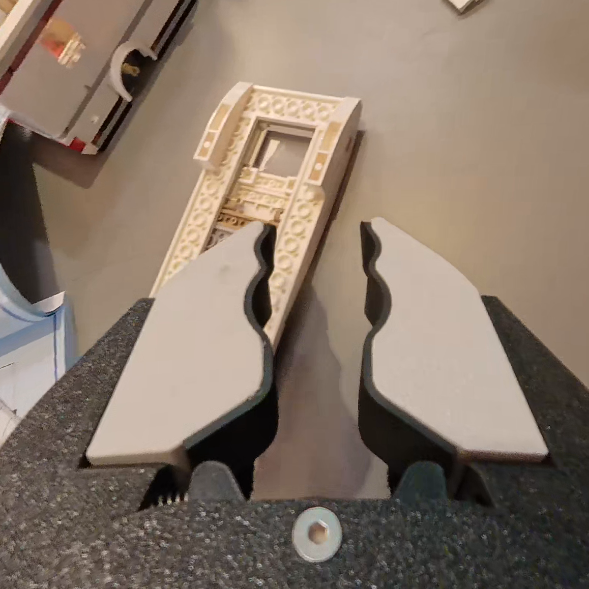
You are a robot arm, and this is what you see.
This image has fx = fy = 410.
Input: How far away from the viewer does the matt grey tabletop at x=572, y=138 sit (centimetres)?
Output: 15.7 cm.
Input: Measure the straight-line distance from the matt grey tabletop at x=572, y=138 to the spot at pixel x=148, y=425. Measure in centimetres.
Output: 18.5 cm.
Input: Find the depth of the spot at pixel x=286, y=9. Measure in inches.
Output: 8.4 in.
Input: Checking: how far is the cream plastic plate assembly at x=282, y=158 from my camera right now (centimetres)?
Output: 19.7 cm.
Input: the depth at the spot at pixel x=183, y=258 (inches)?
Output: 7.5 in.
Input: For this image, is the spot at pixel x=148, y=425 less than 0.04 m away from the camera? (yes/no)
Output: No.
